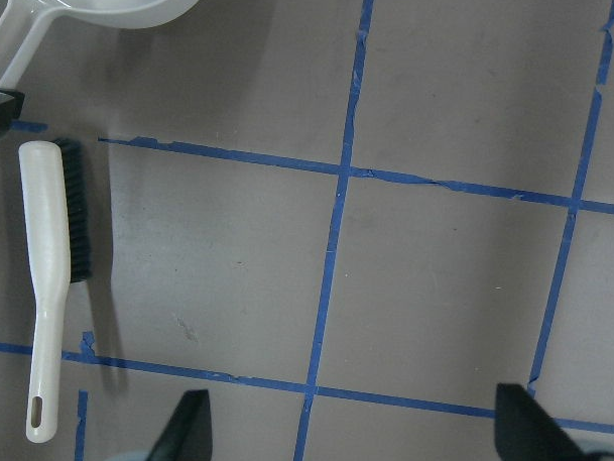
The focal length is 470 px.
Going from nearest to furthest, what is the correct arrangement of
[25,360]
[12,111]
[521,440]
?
[521,440], [12,111], [25,360]

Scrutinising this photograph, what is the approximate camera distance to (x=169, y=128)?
46.9 centimetres

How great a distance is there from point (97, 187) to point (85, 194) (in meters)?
0.015

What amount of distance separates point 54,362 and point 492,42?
0.513 m

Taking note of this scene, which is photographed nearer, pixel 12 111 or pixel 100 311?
pixel 12 111

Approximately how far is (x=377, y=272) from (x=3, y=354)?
41.4cm

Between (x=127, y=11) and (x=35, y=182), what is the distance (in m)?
0.173

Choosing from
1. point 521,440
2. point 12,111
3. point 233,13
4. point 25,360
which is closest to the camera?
point 521,440

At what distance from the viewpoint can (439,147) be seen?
1.523 ft

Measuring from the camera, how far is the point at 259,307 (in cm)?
49.6

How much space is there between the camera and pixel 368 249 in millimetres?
483

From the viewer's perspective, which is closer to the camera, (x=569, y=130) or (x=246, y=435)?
(x=569, y=130)

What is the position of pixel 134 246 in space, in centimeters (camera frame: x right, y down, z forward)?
(-17.9, 1.7, 48.9)

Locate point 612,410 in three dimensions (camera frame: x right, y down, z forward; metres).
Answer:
(0.334, 0.196, 0.504)

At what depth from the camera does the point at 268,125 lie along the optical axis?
1.528 ft

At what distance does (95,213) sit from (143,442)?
0.259 m

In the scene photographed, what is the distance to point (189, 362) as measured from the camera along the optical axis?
508 mm

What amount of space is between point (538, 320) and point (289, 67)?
365 mm

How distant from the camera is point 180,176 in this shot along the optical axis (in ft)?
1.562

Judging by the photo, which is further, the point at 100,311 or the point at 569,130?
the point at 100,311

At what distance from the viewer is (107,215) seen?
1.591 feet

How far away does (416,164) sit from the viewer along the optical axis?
1.533 ft

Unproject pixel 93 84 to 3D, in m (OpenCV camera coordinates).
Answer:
(-0.210, -0.144, 0.464)
